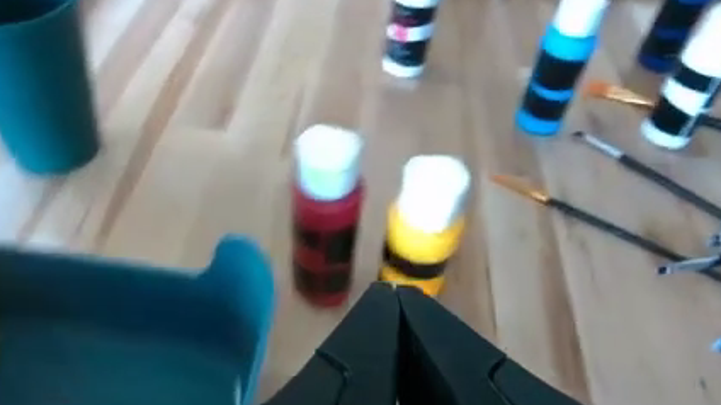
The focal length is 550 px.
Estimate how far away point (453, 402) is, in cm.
6.6
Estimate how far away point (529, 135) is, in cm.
41.2
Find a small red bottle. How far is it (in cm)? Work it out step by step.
Position in the image: (329, 188)
Edge pixels: (293, 215), (359, 215)
Size in the image = 359 - 293 = 66 px
Real size ≈ 3.0 cm
Depth = focal length · real size / size in the image = 550 · 3.0 / 66 = 25.0 cm
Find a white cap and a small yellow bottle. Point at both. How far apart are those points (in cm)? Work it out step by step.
White cap: at (329, 143), depth ≈ 23.4 cm
Small yellow bottle: at (422, 239), depth ≈ 23.5 cm
Gap in the image plane ≈ 5.7 cm
Depth gap = 23.5 - 23.4 = 0.1 cm
Straight-line distance = √(gap in the image plane² + depth gap²) = √(5.7² + 0.1²) = 5.7 cm
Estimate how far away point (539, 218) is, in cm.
35.3
